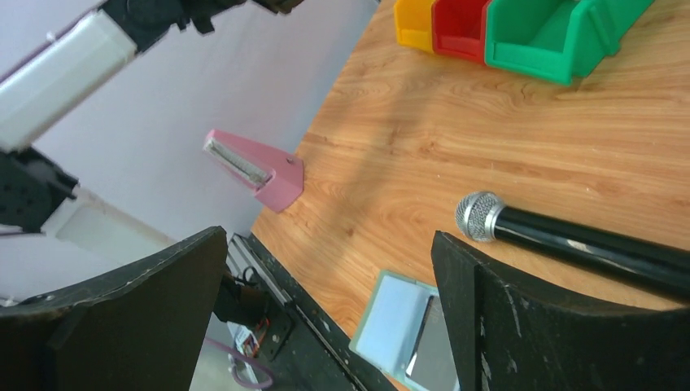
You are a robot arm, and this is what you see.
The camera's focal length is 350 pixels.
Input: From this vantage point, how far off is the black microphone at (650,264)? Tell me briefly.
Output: The black microphone at (650,264) sits about 228 millimeters away.
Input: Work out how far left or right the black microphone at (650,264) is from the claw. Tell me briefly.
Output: 210 millimeters to the right or so.
